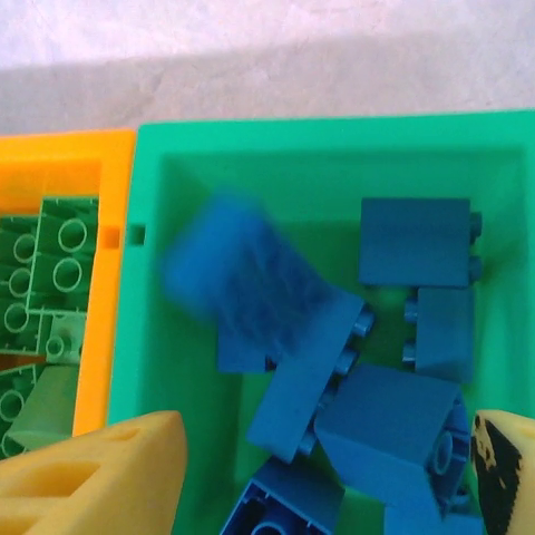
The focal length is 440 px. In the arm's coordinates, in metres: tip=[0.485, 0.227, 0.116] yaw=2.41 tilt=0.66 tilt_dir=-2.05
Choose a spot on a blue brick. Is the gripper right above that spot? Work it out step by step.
Blue brick: at (287, 498)
Spot straight below the gripper: (355, 405)
Gap right in the picture ≈ -0.024 m
Gap up in the picture ≈ -0.031 m
Picture right, in the arm's axes = (cos(yaw), sin(yaw)) = (cos(2.41), sin(2.41)) = (-0.744, 0.668)
Picture up, in the arm's axes = (-sin(yaw), cos(yaw)) = (-0.668, -0.744)
Move = gap right · picture right + gap up · picture up = -0.024 · (-0.744, 0.668) + (-0.031) · (-0.668, -0.744) = (0.039, 0.007) m
New position = tip + move = (0.485, 0.227) + (0.039, 0.007) = (0.524, 0.234) m
Distance to move = √(0.039² + 0.007²) = 0.040 m
Lined up (within 0.02 m)? 0.040 ≥ 0.02, so no
